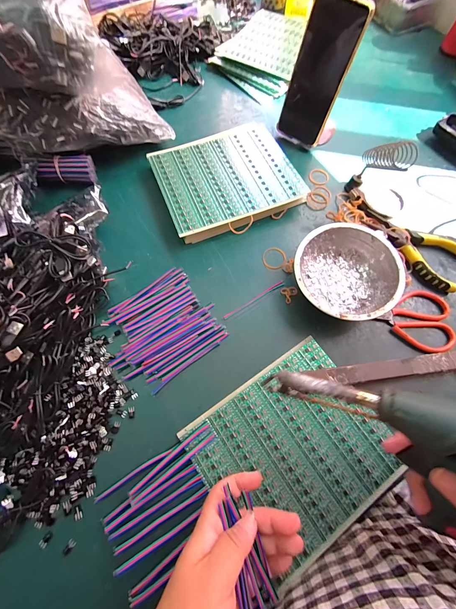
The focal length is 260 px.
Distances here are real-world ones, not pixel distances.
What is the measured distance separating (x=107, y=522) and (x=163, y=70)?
71.7 centimetres

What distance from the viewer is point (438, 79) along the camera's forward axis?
54.0 centimetres

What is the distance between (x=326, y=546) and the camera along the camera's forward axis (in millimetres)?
255

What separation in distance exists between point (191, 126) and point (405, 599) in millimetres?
622

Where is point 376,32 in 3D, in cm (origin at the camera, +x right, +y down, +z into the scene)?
(33.8, -62.2, 59.2)

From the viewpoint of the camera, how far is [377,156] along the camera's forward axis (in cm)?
37.5

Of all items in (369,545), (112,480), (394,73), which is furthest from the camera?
(394,73)

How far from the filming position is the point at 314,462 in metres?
0.281

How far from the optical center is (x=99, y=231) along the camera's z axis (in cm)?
38.3

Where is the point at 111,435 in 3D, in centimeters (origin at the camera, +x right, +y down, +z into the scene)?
(-12.6, 14.0, 28.4)

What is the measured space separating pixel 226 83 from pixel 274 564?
71.8 centimetres

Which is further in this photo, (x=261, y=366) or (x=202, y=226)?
(x=202, y=226)

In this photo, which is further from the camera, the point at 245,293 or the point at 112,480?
the point at 245,293

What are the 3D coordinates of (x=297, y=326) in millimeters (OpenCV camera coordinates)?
(89, 27, 339)

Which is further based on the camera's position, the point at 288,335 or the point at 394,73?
the point at 394,73

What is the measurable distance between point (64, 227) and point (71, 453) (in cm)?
26.2

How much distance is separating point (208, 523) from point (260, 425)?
0.333ft

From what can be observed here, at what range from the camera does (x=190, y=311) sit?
0.334m

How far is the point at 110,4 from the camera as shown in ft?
1.907

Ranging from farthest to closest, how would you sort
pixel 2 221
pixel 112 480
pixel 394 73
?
1. pixel 394 73
2. pixel 2 221
3. pixel 112 480

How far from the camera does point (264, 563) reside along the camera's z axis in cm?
23.2

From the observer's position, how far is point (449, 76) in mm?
543

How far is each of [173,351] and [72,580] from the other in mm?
220
